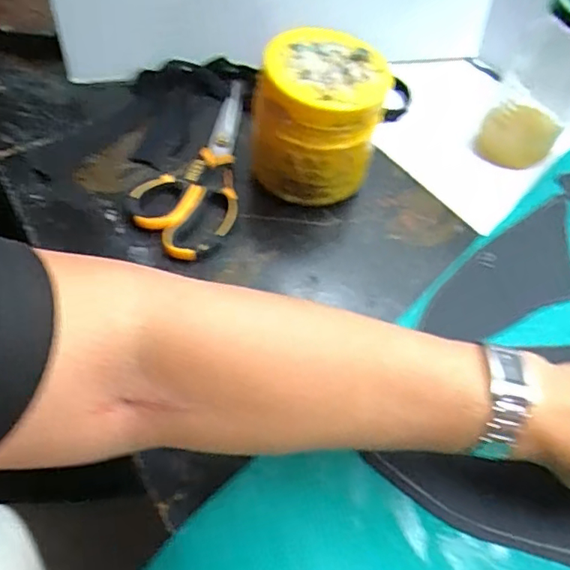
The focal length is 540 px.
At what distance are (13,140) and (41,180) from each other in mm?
63

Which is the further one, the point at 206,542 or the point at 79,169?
the point at 79,169

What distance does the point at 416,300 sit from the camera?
1.299ft

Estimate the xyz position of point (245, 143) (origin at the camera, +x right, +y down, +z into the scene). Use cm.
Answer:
(-3.4, -12.2, 46.8)

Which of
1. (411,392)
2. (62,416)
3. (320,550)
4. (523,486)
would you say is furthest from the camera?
(523,486)

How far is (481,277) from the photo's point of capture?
413 mm

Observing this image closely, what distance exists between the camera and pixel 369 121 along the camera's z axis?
0.373 metres

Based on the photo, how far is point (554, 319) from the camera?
0.396 meters

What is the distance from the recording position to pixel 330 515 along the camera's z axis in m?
0.309

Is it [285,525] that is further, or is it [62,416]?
[285,525]

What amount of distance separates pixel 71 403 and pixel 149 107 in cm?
35.2

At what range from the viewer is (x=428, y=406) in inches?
9.85

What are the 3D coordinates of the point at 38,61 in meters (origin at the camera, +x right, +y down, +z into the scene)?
(-0.242, -0.220, 0.532)

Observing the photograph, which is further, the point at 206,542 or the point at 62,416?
the point at 206,542

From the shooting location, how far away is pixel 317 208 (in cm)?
43.8

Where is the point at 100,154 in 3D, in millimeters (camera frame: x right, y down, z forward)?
(-158, -111, 462)

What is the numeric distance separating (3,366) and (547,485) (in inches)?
12.32

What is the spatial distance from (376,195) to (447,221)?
0.202ft

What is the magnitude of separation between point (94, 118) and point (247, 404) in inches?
14.01

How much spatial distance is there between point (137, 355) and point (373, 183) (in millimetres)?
291

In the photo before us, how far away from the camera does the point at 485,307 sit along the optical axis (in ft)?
1.311

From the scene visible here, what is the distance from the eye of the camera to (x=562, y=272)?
418 millimetres

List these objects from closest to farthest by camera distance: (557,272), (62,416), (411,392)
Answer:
1. (62,416)
2. (411,392)
3. (557,272)
